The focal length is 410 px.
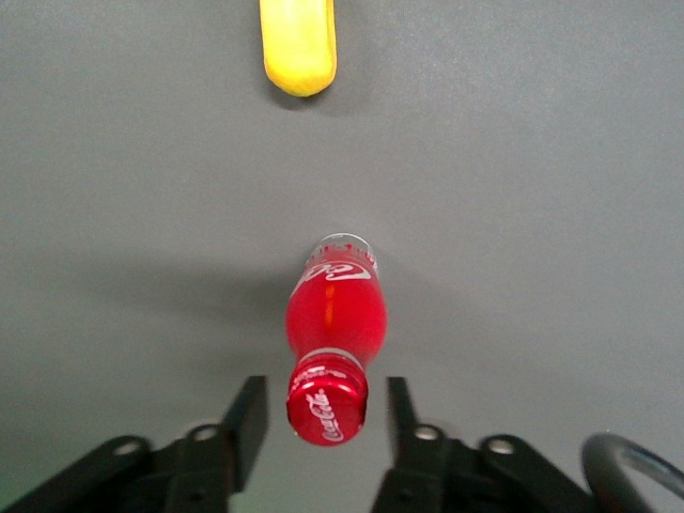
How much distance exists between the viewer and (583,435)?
34.9cm

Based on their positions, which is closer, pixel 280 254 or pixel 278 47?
pixel 278 47

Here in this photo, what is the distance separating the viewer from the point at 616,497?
0.514 feet

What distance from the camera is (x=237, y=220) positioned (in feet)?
0.991

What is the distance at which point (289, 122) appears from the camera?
0.286 m

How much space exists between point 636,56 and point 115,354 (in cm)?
44.1

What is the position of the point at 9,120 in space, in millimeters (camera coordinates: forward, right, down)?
(285, -236, -95)

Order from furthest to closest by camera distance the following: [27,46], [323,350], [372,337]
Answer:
[27,46] → [372,337] → [323,350]

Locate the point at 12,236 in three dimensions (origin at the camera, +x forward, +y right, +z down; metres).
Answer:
(0.304, -0.250, -0.015)

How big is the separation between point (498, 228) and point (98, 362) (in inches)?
13.04

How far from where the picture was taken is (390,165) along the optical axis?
0.293 m

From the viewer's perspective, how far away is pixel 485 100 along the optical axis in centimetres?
28.3

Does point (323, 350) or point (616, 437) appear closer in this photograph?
point (323, 350)

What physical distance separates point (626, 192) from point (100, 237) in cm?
39.0

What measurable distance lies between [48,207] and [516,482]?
343mm

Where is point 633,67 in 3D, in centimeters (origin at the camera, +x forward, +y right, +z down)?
(27.8, 19.5, -12.9)

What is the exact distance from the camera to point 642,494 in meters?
0.362

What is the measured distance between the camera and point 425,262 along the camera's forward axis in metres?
0.311

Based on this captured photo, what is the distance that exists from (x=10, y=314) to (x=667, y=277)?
0.512 metres

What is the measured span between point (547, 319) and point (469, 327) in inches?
2.43

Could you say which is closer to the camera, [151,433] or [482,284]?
[482,284]

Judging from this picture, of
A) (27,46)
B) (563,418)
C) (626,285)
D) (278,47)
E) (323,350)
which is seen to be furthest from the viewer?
(563,418)

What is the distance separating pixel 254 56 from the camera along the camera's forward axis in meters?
0.276
